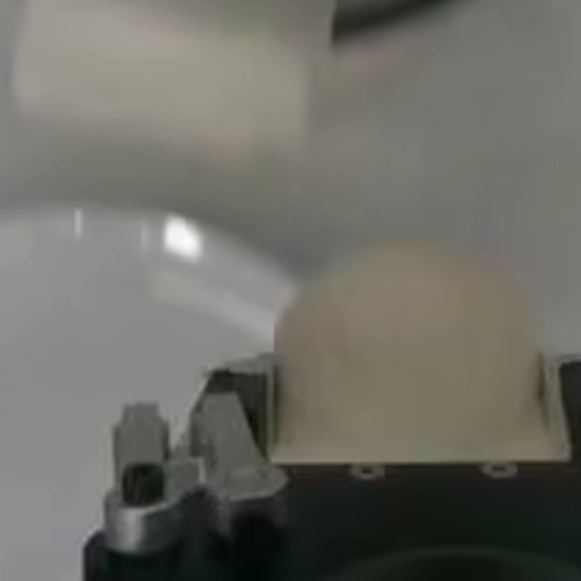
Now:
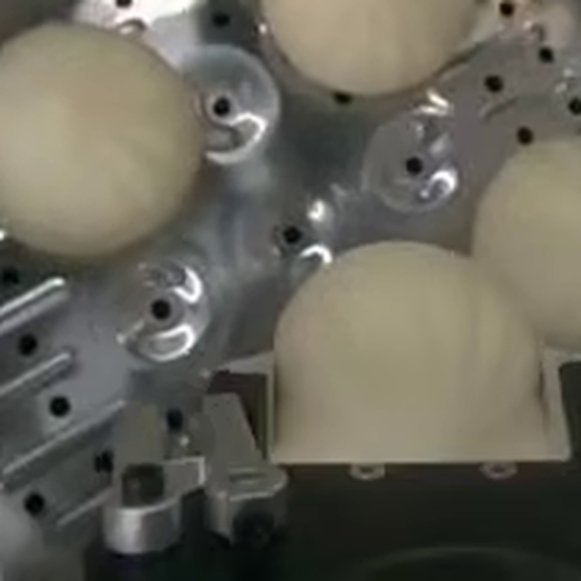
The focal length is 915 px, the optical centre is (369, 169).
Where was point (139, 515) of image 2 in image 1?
on the gripper
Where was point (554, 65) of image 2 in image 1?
out of view
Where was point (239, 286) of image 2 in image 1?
out of view
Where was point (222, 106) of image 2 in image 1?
out of view
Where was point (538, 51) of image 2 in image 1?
out of view
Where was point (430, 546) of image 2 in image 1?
on the gripper
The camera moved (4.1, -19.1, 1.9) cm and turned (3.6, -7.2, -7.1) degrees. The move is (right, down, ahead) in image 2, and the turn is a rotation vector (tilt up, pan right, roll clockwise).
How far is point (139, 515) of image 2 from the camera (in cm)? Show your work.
In image 1: it moves with the camera, so can't triangulate
Estimated depth ≈ 14.1 cm
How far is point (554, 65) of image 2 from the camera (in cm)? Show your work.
In image 1: out of view, so can't triangulate
Estimated depth ≈ 33.7 cm
